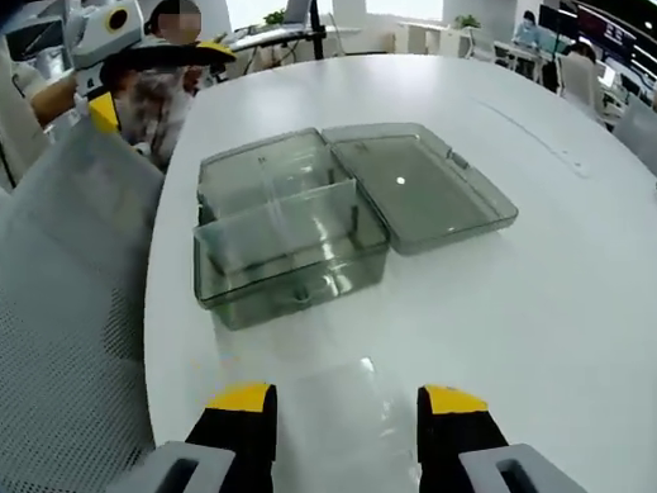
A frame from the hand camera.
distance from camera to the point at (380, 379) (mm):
137
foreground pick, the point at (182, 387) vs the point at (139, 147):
point at (182, 387)
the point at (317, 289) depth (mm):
153
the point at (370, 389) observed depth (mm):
134
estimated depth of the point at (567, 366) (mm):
116
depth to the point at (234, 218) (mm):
159
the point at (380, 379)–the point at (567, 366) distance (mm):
140
